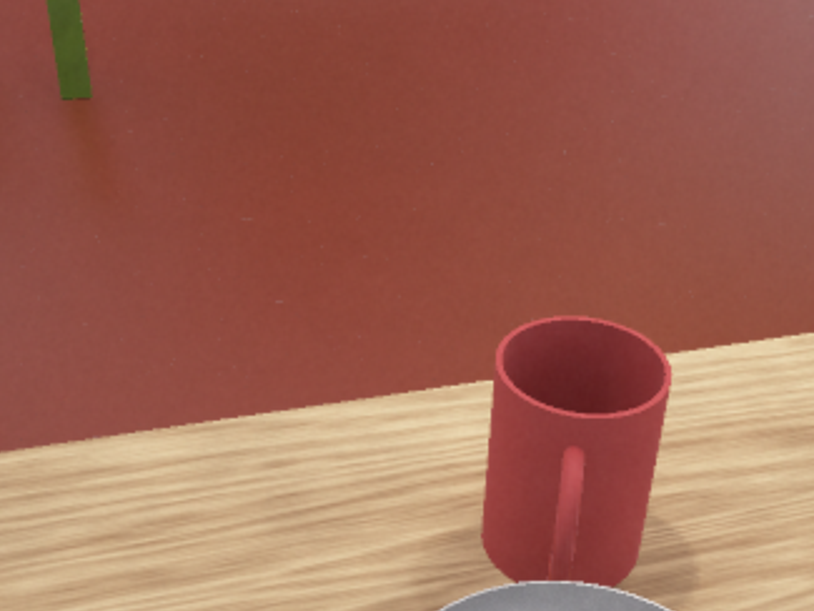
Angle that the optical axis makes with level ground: 32 degrees
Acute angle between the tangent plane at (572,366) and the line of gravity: 0 degrees
